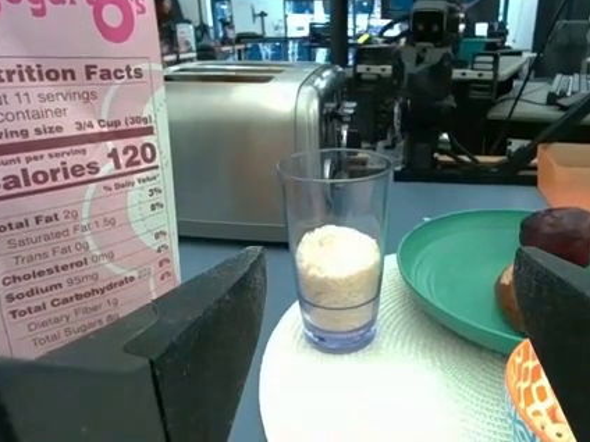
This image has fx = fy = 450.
1. In the wrist camera's image, what's the vertical gap between the bowl at x=523, y=407 and the gripper's pointing direction? Measure in cm.
Just 13.2 centimetres down.
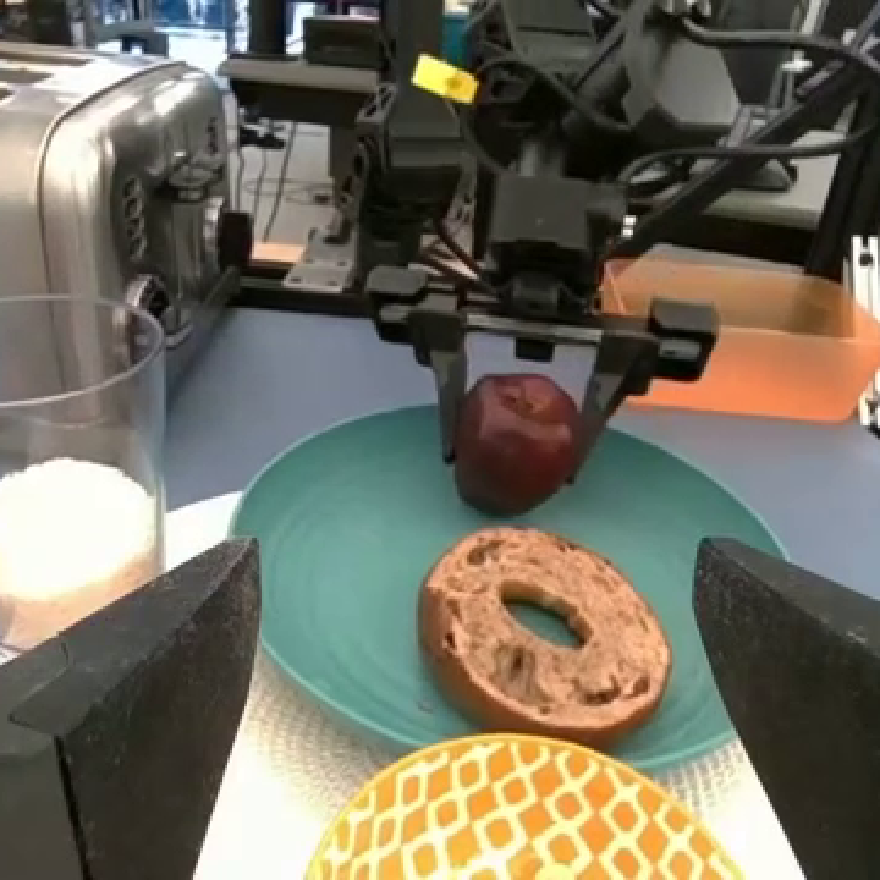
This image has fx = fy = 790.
2. In the wrist camera's image, what's the vertical gap between the bagel and the gripper's pointing direction? Measure in cm.
Just 13.6 centimetres down.
